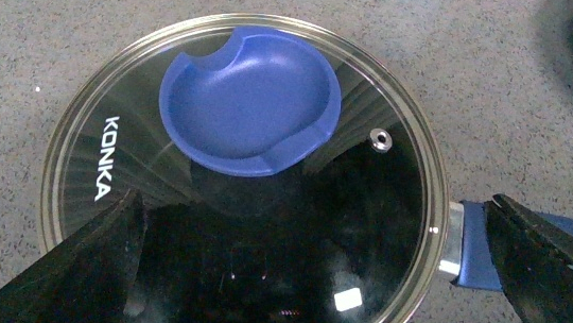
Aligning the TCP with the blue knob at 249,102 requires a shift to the left.
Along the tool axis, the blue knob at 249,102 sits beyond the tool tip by 2 in.
